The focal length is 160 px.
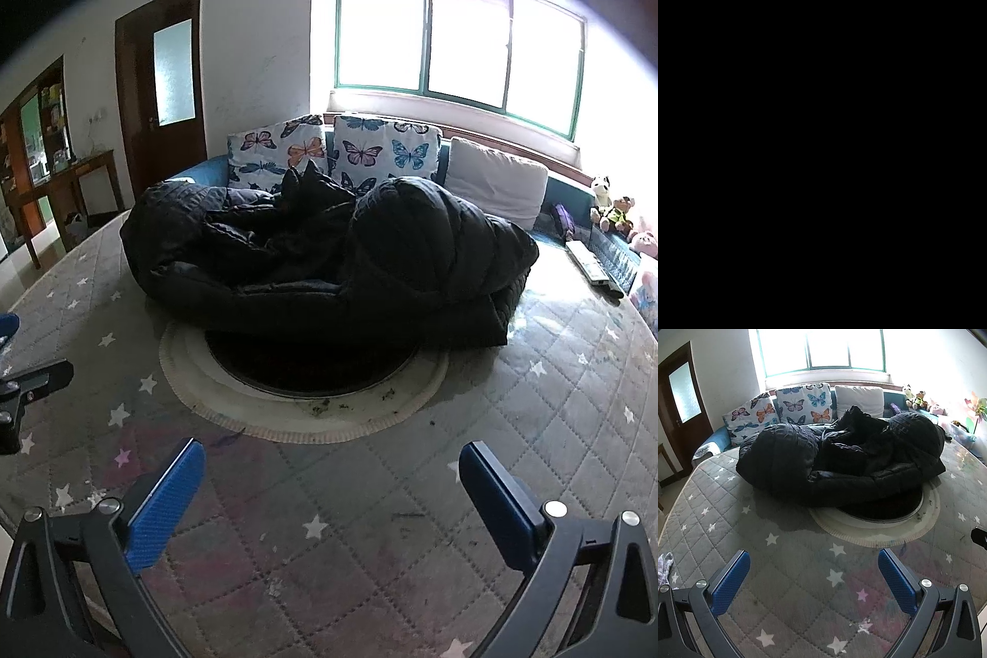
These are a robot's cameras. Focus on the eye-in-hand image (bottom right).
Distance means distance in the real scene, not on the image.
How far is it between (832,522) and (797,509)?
0.258ft

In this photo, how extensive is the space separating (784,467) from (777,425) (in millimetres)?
86

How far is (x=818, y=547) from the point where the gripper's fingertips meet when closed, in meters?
0.134

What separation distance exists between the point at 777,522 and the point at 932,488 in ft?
1.252

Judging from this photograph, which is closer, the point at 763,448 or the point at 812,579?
the point at 812,579

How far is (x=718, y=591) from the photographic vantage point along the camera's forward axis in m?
0.057

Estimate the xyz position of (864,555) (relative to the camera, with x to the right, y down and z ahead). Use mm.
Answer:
(70, 100, 234)

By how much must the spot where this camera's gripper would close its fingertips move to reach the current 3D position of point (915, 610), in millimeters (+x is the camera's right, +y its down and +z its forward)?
(55, 14, -77)

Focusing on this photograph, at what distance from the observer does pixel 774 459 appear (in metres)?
0.268

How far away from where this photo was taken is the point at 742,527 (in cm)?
29.1

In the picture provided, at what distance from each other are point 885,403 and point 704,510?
7.758 ft

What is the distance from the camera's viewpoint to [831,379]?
211.7 cm

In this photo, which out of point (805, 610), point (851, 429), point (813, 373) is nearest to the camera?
point (805, 610)

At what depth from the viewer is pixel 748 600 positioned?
185mm

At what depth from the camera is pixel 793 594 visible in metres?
0.195

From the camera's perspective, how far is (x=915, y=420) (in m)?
0.261

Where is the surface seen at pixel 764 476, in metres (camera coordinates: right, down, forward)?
(-0.113, -0.033, 0.292)

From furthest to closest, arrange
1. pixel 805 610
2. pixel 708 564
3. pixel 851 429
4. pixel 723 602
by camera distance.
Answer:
1. pixel 851 429
2. pixel 708 564
3. pixel 805 610
4. pixel 723 602

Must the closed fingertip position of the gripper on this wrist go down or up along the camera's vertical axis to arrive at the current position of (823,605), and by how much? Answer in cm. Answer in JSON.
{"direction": "down", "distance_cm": 11.5}

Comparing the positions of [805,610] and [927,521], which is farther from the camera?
[927,521]

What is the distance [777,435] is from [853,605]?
0.302 meters

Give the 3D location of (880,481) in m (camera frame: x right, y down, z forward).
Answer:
(0.102, -0.023, 0.265)

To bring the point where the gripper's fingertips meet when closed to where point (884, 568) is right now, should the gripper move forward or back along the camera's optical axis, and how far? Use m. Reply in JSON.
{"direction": "back", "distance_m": 0.030}

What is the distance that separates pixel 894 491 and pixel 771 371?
9.153 feet

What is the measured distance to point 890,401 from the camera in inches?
72.46

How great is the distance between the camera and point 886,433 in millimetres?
300
